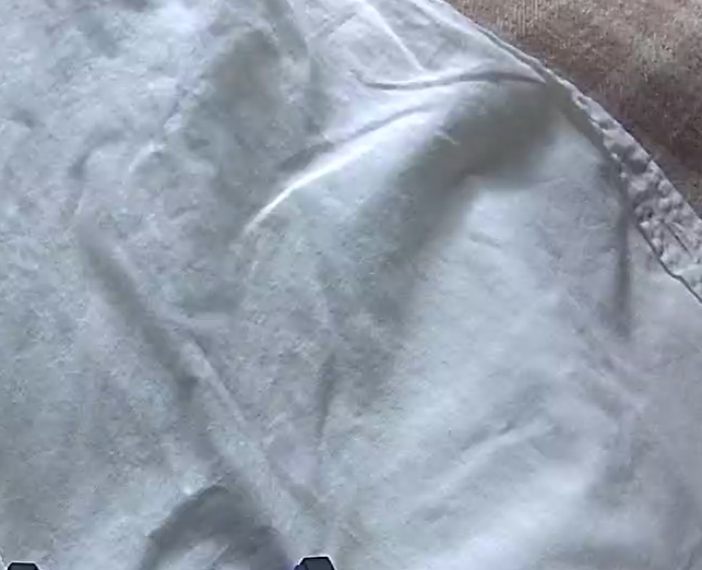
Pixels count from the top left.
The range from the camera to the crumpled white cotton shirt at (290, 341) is 13.0cm.
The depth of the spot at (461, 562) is 11.1cm.
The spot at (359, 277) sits 13.5cm from the camera.
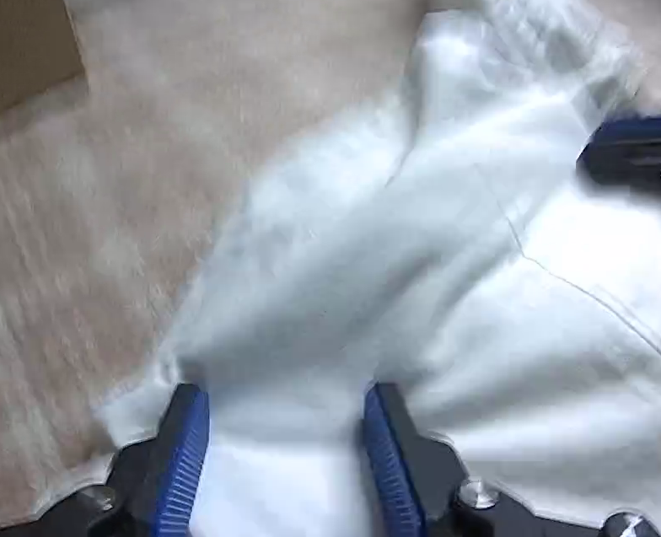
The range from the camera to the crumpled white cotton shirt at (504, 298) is 13.6cm.
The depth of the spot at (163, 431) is 9.5cm.
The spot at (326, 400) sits 12.5cm from the camera.
